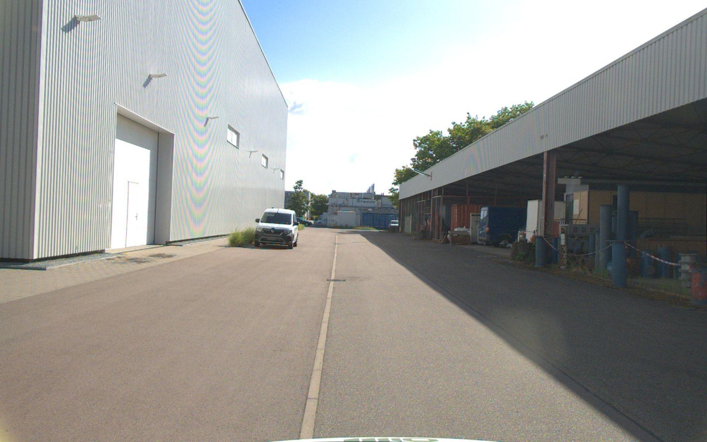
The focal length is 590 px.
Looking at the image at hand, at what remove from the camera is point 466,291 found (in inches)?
501

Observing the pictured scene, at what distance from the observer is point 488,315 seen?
31.7 ft

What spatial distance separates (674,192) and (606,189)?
259cm

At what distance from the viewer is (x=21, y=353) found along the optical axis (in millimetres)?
5940

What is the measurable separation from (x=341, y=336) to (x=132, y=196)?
16.2 m

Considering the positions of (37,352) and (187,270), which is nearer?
(37,352)

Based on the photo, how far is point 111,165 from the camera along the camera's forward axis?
1791 cm

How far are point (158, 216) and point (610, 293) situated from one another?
18176 mm

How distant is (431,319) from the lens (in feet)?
30.1

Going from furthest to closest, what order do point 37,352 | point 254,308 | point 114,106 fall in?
point 114,106 > point 254,308 > point 37,352

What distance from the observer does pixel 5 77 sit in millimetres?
13568

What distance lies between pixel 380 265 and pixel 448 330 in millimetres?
11600

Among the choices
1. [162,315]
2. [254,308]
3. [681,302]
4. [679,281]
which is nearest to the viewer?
[162,315]

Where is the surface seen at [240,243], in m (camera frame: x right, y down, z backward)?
(-5.34, 1.12, -26.65)

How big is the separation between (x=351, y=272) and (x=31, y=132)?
9073 millimetres

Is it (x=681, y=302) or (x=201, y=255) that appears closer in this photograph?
(x=681, y=302)

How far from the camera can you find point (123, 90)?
18.7m

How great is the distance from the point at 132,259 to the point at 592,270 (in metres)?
13.5

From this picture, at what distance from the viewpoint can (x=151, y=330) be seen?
7.39 meters

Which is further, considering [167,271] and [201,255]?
[201,255]

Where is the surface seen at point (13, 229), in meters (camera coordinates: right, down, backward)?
(-7.89, 0.27, -13.58)

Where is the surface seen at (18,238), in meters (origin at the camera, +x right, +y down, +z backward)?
(-7.79, 0.47, -13.59)

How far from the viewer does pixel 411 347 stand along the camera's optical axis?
7232 mm
